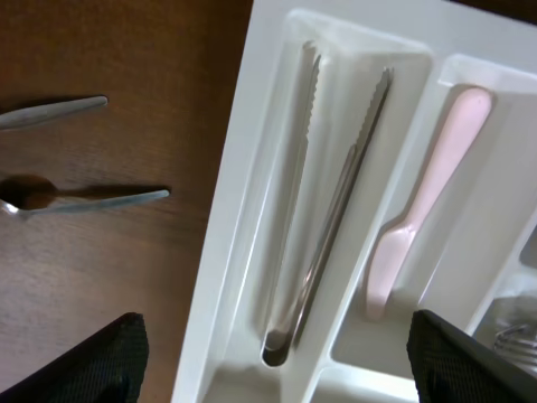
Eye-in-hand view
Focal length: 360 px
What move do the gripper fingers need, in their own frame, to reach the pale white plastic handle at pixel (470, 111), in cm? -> right: 11.7, up: 2.5 and forward: 15.3
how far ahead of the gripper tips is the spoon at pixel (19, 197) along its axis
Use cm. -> 16.9
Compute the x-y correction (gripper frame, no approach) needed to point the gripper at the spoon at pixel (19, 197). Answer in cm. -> left: 19.3 and down: 4.1
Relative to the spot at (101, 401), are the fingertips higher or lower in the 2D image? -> higher
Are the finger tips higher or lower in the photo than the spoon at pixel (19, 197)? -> lower
